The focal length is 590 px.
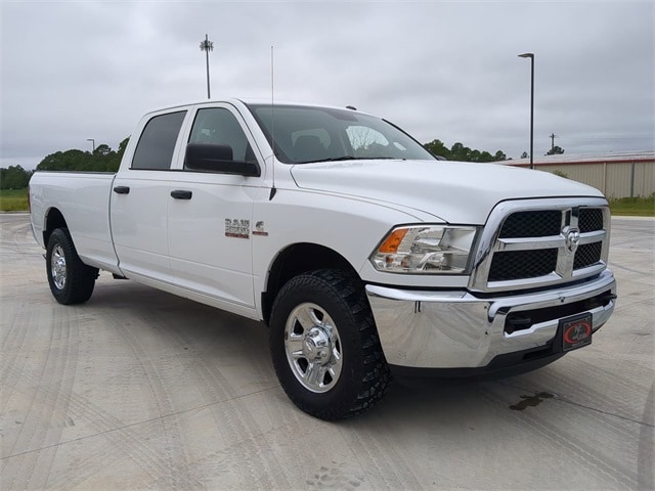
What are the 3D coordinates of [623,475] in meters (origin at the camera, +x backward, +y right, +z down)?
(-2.84, 1.43, 1.11)

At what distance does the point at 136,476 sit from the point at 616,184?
40.6 m

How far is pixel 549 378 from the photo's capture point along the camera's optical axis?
4.11 meters

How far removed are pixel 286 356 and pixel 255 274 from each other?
0.57 metres

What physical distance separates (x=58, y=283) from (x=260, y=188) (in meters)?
3.82

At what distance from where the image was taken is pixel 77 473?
283cm

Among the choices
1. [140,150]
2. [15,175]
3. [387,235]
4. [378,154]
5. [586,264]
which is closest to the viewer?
[387,235]

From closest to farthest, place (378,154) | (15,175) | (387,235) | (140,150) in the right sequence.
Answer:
1. (387,235)
2. (378,154)
3. (140,150)
4. (15,175)

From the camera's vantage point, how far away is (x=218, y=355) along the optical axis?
467 centimetres

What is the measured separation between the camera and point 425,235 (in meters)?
2.90

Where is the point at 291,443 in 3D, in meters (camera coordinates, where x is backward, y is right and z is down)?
(-3.14, -0.19, 1.06)

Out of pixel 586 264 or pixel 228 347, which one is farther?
pixel 228 347

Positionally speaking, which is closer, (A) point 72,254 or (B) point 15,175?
(A) point 72,254

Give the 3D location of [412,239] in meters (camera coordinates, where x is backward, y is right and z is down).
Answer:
(-2.90, 0.42, -0.03)

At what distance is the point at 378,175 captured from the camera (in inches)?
129

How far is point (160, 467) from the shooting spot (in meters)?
2.88

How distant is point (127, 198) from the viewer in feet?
16.7

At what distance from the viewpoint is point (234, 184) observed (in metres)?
3.98

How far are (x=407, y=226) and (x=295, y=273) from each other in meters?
1.15

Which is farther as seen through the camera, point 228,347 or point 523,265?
point 228,347

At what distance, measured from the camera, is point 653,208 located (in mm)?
29031

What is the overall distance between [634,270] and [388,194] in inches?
269

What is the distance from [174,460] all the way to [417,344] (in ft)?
4.43
